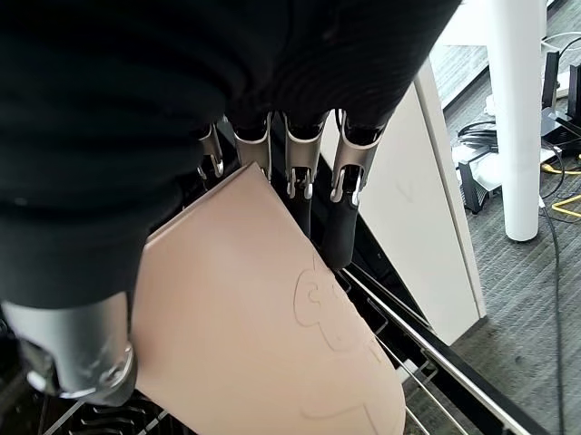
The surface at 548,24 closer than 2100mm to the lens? yep
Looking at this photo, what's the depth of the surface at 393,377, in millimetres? 139
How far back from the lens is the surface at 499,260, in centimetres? 67.7
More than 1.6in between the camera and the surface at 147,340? yep
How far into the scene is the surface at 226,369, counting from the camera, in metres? 0.110
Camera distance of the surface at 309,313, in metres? 0.119
